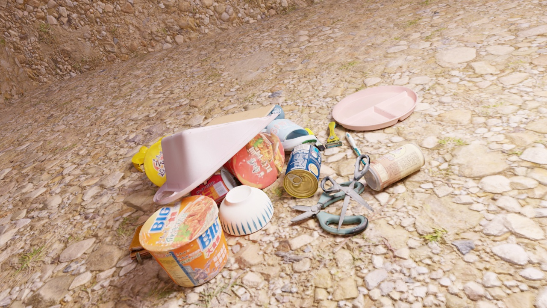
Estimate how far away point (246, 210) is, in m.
0.795
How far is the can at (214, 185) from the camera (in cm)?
89.7
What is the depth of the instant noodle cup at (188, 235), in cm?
73.7
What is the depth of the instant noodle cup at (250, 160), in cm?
94.4
